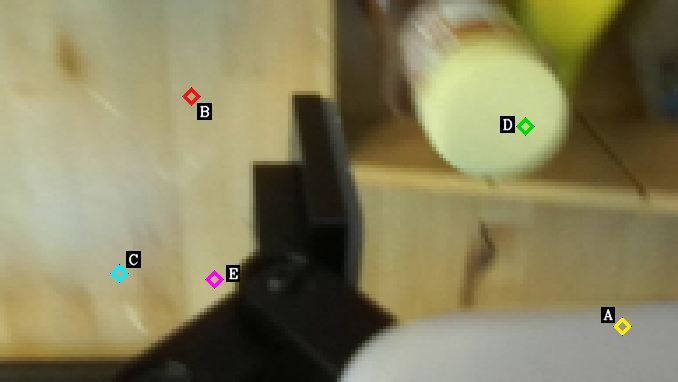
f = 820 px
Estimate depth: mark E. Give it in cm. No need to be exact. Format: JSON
{"estimate_cm": 49}
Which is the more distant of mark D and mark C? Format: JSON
{"estimate": "mark C"}
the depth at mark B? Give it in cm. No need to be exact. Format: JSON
{"estimate_cm": 43}
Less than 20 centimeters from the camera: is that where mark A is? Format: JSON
{"estimate": true}
